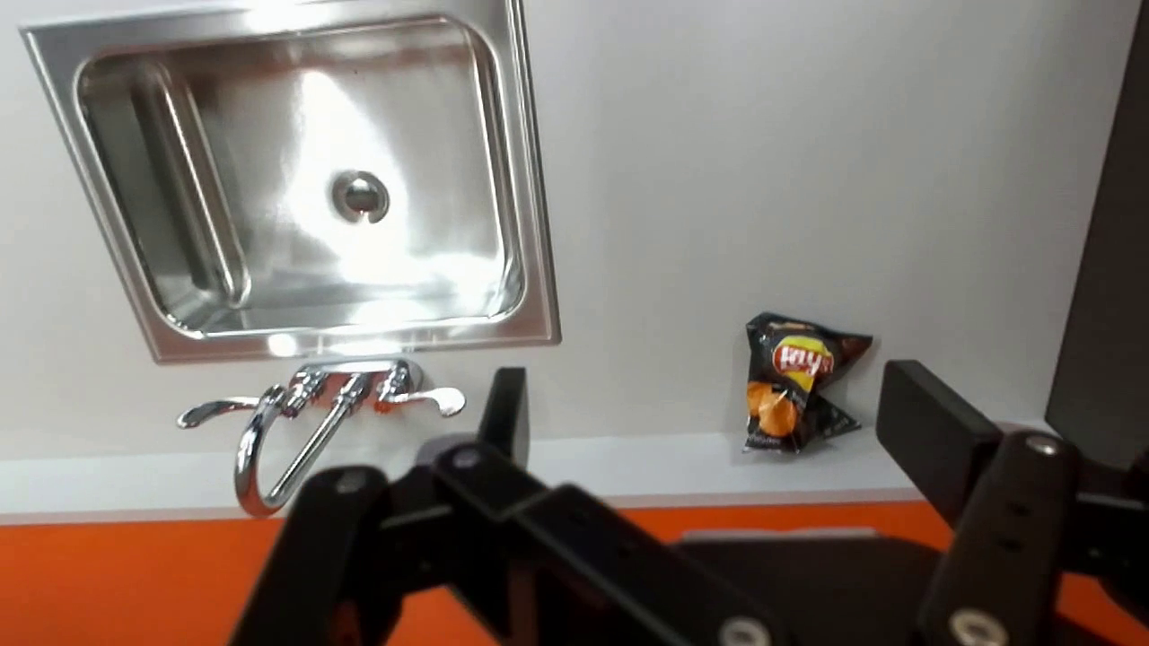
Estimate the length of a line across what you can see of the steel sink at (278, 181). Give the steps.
Physical size ≈ 48.5 cm
Edge pixels: (86, 193), (541, 165)
Size in pixels = √((541 − 86)² + (193 − 165)²) = 456 px
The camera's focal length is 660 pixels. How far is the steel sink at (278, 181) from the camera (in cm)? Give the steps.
Distance from the camera = focal length × physical size ÷ size in pixels = 660 × 48.5 ÷ 456 = 70.2 cm
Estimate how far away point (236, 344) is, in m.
0.746
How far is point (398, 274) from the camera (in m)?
0.798
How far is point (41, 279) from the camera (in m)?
0.738
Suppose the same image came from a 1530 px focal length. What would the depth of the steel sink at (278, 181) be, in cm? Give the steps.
Distance from the camera = focal length × physical size ÷ size in pixels = 1530 × 48.5 ÷ 456 = 162.7 cm
